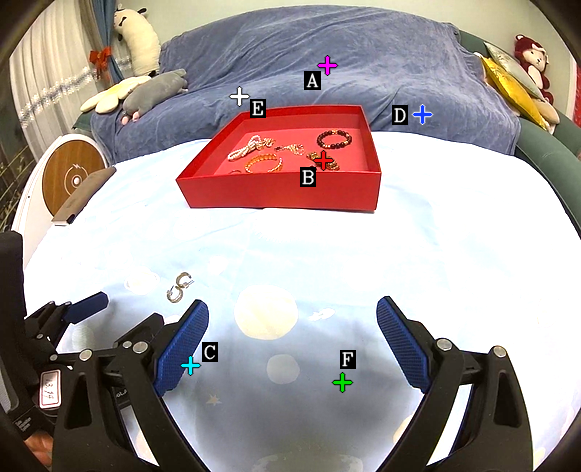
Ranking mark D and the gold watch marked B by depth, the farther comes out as mark D.
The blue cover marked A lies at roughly 86.3 centimeters from the camera.
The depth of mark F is 13.0 centimeters.
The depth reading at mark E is 75.7 centimeters.
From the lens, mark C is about 14.6 centimeters away.
